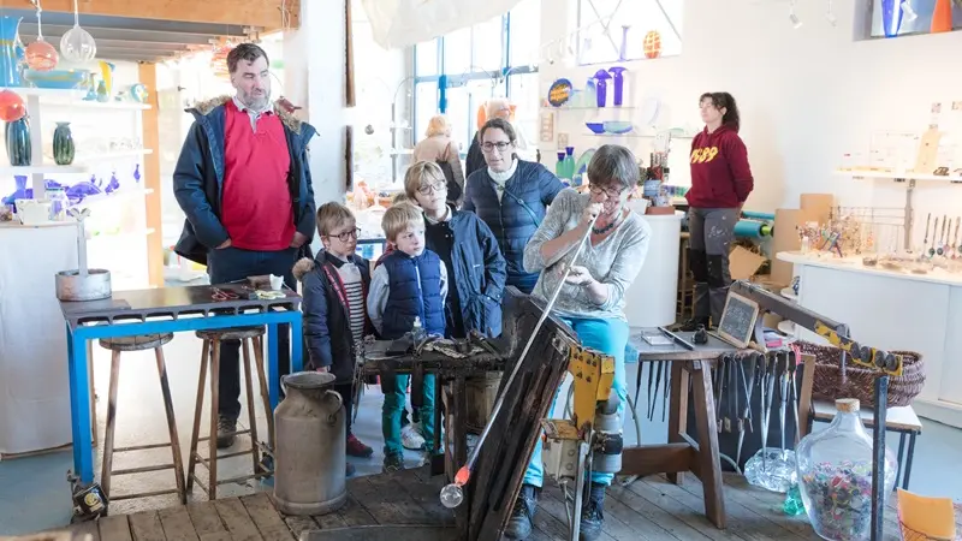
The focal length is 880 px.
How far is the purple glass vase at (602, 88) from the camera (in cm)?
721.1
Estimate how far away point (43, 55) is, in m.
3.801
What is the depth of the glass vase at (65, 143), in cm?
413.3
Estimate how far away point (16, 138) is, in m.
3.785
